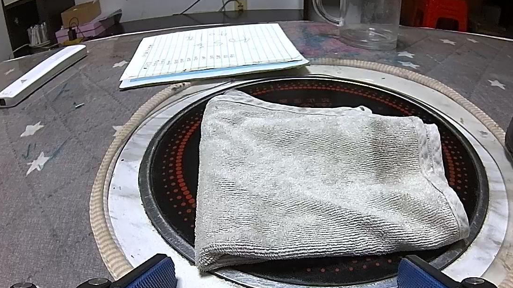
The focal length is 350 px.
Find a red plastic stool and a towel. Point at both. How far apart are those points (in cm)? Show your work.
Red plastic stool: at (432, 4), depth ≈ 185.1 cm
Towel: at (292, 182), depth ≈ 18.4 cm
Gap across the image ≈ 141.7 cm
Depth gap = 185.1 - 18.4 = 166.7 cm
Straight-line distance = √(gap across the image² + depth gap²) = √(141.7² + 166.7²) = 218.8 cm
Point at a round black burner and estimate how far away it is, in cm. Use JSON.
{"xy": [170, 165], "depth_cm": 21.2}
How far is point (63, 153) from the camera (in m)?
0.218
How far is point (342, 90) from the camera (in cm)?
29.8
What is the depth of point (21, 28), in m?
1.681
